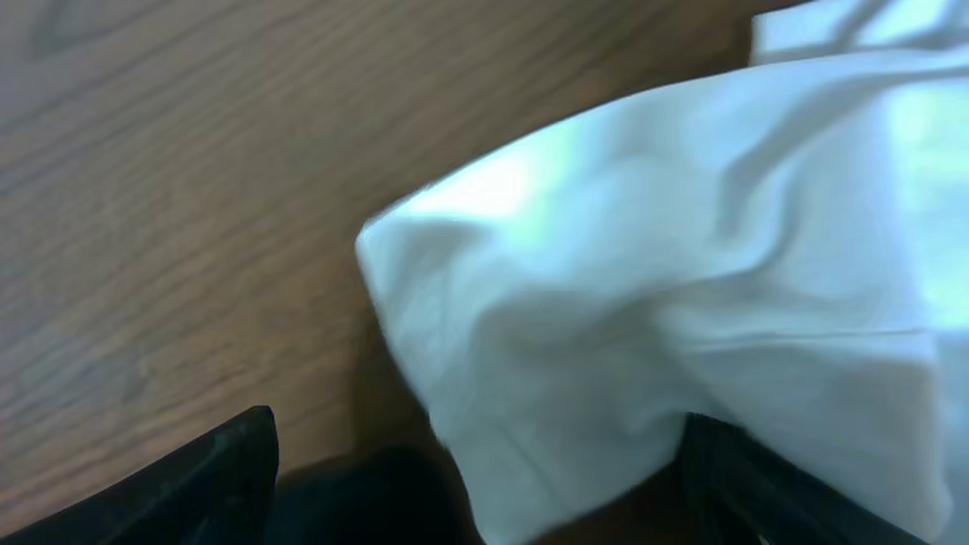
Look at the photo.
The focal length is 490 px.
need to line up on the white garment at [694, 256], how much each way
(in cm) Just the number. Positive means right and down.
4.3, -3.3

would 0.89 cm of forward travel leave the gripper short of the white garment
Yes

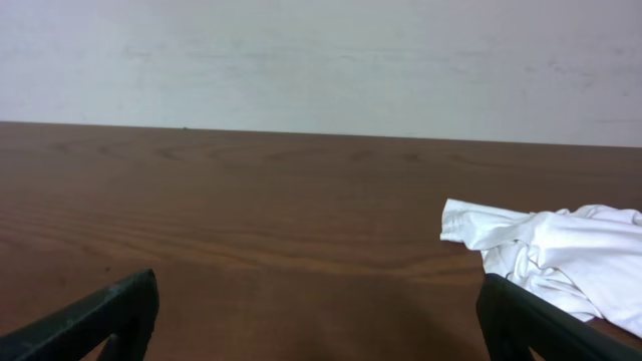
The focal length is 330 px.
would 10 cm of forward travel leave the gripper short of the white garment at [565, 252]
Yes

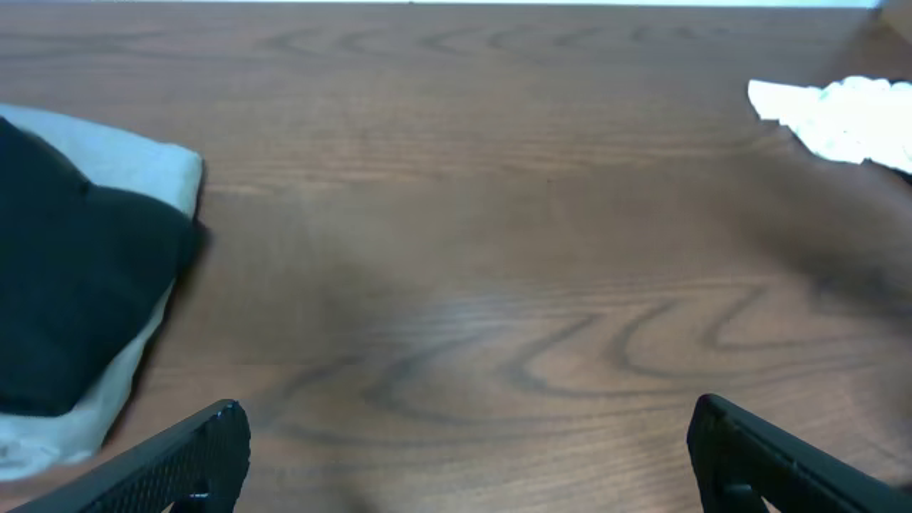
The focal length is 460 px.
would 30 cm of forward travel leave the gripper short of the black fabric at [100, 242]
No

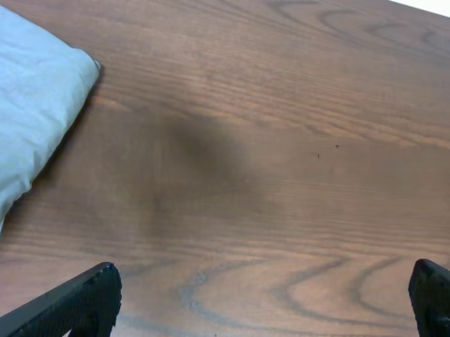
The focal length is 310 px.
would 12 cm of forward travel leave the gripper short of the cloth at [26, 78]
Yes

